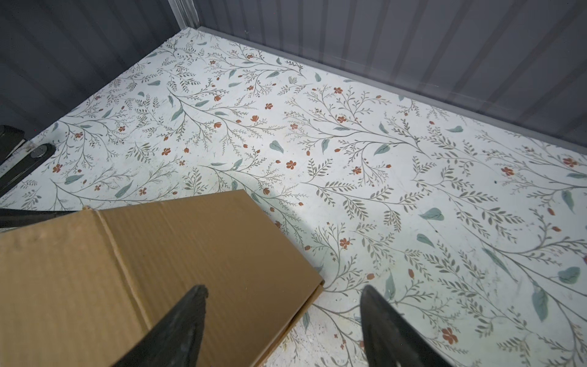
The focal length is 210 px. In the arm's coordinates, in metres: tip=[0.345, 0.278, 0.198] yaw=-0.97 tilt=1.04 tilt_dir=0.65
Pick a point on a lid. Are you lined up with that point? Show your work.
Lid: at (190, 248)
Going straight down, the gripper lands at: (288, 307)
Error right in the picture ≈ -0.080 m
Error up in the picture ≈ 0.039 m
Picture right, in the arm's axes = (cos(yaw), sin(yaw)) = (cos(-0.97), sin(-0.97)) = (0.565, -0.825)
Picture up, in the arm's axes = (-sin(yaw), cos(yaw)) = (0.825, 0.565)
Move = error right · picture right + error up · picture up = -0.080 · (0.565, -0.825) + 0.039 · (0.825, 0.565) = (-0.013, 0.088) m
New position = tip + move = (0.345, 0.278) + (-0.013, 0.088) = (0.332, 0.366) m
Distance to move = √((-0.013)² + 0.088²) = 0.089 m
Lined up (within 0.02 m)? 0.089 ≥ 0.02, so no
